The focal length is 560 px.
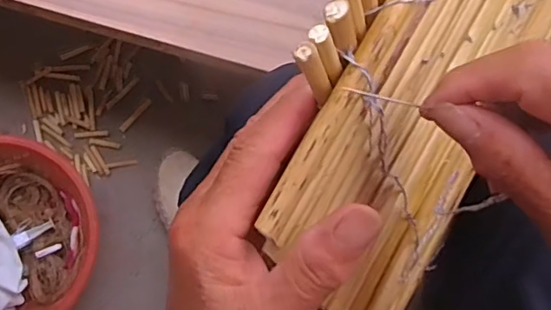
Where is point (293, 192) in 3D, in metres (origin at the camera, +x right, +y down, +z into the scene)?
(0.005, 0.013, 0.200)

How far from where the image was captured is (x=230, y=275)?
204 mm

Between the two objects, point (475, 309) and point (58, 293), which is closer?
point (475, 309)

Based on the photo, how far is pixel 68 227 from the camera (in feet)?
2.522

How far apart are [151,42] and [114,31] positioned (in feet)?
0.140

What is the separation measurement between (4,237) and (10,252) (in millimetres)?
22

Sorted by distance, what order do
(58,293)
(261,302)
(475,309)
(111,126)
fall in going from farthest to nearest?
(111,126), (58,293), (475,309), (261,302)

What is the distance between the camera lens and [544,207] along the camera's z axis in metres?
0.205

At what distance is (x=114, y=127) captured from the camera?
0.827m

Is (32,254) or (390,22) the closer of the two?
(390,22)

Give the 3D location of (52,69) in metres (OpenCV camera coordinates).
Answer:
(-0.351, -0.133, 0.837)

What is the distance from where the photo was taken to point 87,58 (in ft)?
2.774

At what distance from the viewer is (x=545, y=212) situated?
0.205m

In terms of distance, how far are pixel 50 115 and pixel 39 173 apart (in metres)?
0.101

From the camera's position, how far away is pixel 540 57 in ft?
0.625

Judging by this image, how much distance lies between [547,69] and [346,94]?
0.062 m

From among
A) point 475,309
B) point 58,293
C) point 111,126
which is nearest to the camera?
point 475,309

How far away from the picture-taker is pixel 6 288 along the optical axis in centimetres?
71.1

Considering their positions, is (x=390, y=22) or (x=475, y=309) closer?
(x=390, y=22)

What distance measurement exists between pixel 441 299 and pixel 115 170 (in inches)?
19.30

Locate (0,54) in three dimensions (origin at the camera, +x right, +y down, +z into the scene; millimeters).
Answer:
(-434, -158, 829)

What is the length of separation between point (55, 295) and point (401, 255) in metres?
0.523

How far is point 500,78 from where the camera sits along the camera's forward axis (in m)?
0.195
